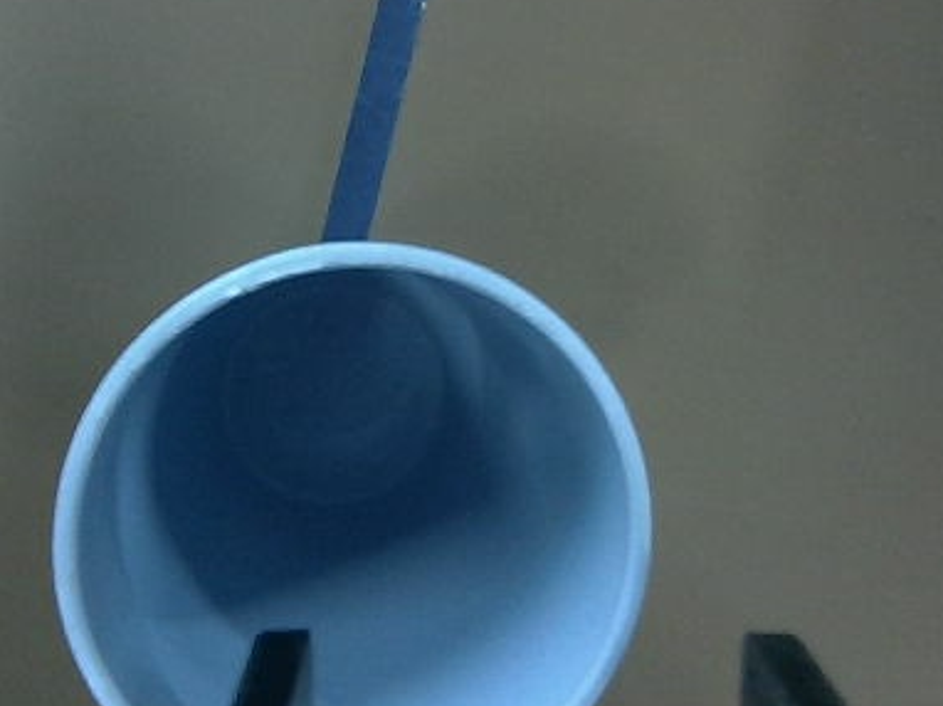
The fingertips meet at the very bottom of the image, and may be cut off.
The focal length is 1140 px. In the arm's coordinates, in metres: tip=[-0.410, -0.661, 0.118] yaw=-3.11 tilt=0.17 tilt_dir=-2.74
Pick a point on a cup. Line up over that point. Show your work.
Cup: pixel (359, 445)
Spot straight below the gripper: (489, 634)
Gap right in the picture ≈ -0.014 m
Gap up in the picture ≈ 0.016 m
Picture right, in the arm's axes = (cos(yaw), sin(yaw)) = (cos(-3.11), sin(-3.11)) = (-1.000, -0.032)
Picture up, in the arm's axes = (-sin(yaw), cos(yaw)) = (0.032, -1.000)
Move = gap right × picture right + gap up × picture up = -0.014 × (-1.000, -0.032) + 0.016 × (0.032, -1.000) = (0.015, -0.016) m
Goal = tip + move = (-0.410, -0.661) + (0.015, -0.016) = (-0.395, -0.677) m
Distance to move = √(0.015² + (-0.016)²) = 0.022 m
Lined up already (within 0.02 m)? 0.022 ≥ 0.02, so no
